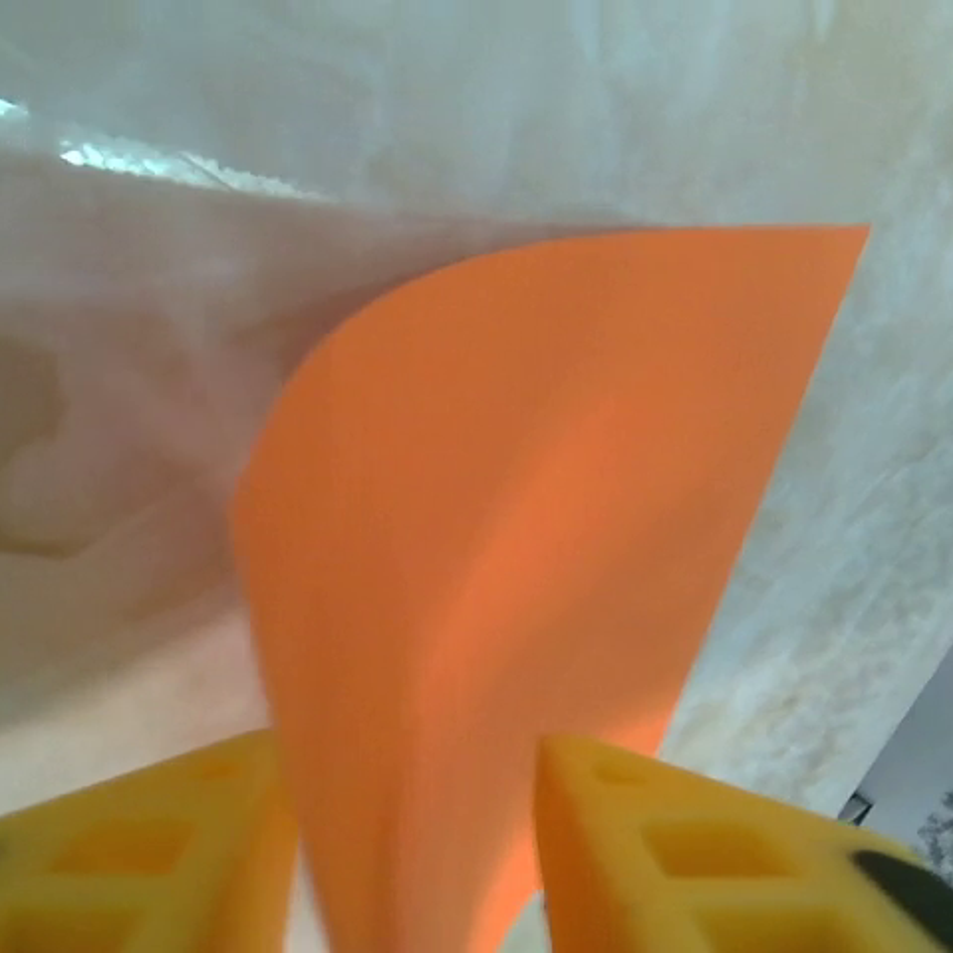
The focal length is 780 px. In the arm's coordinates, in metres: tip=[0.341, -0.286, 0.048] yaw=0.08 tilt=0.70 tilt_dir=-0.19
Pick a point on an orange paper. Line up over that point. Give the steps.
Orange paper: at (501, 487)
Where the gripper would land: (285, 622)
Error right in the image ≈ 0.041 m
Error up in the image ≈ 0.007 m
Image right, in the arm's axes = (cos(yaw), sin(yaw)) = (cos(0.08), sin(0.08)) = (0.997, 0.080)
Image up, in the arm's axes = (-sin(yaw), cos(yaw)) = (-0.080, 0.997)
Move = error right × image right + error up × image up = 0.041 × (0.997, 0.080) + 0.007 × (-0.080, 0.997) = (0.040, 0.010) m
New position = tip + move = (0.341, -0.286) + (0.040, 0.010) = (0.381, -0.276) m
Distance to move = √(0.040² + 0.010²) = 0.041 m
Already lined up (within 0.02 m)? 0.041 ≥ 0.02, so no
